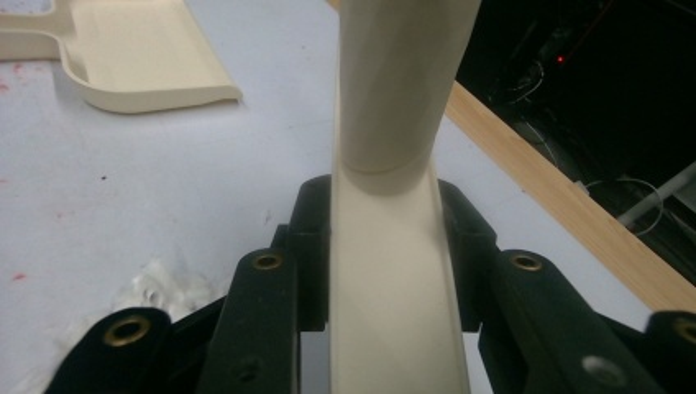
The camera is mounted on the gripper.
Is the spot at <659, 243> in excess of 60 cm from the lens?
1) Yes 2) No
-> 1
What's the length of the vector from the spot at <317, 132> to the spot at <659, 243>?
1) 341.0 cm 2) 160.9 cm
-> 2
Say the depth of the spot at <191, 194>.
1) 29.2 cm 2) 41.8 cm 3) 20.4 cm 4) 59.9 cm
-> 3
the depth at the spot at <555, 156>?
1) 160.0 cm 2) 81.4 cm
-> 1
